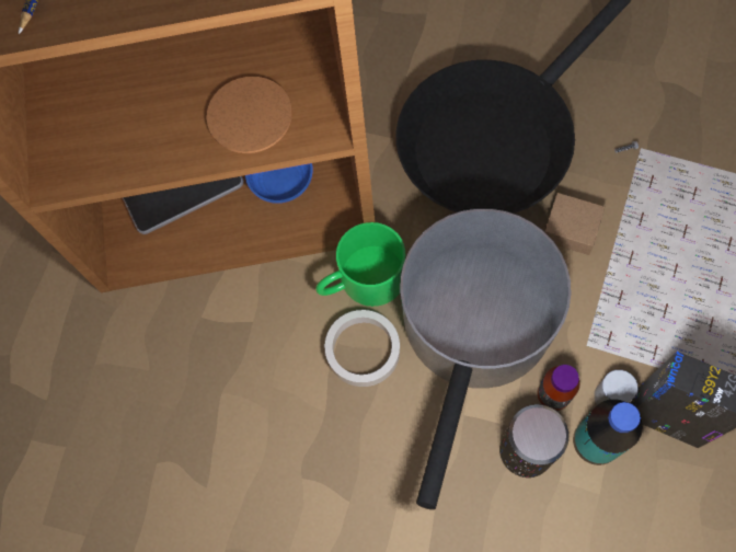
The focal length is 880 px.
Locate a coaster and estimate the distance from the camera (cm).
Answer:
(249, 114), 95.4 cm

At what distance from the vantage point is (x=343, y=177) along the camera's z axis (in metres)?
1.211

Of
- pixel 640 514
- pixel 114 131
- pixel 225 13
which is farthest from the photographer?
pixel 640 514

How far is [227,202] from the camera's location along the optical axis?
3.961 feet

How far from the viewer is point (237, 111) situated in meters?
0.956

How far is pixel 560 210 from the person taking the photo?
3.800 ft

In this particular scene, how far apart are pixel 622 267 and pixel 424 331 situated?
27.5 cm

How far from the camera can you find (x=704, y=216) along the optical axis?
3.871 feet

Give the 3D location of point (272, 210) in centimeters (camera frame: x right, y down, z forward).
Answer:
(-13.1, -8.9, 119.9)

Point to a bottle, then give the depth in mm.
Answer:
(559,387), 1020 mm

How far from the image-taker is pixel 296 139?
0.945m

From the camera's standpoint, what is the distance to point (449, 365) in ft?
3.395

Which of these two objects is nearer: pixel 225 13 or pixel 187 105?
pixel 225 13

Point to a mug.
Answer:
(368, 265)

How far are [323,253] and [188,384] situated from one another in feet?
0.816

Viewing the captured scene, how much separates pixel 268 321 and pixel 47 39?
54.0 cm

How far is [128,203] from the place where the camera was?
3.954ft

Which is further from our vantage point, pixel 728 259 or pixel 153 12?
pixel 728 259

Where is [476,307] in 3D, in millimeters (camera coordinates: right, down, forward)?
(142, 41, 1148)

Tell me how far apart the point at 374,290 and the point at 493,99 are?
0.354m
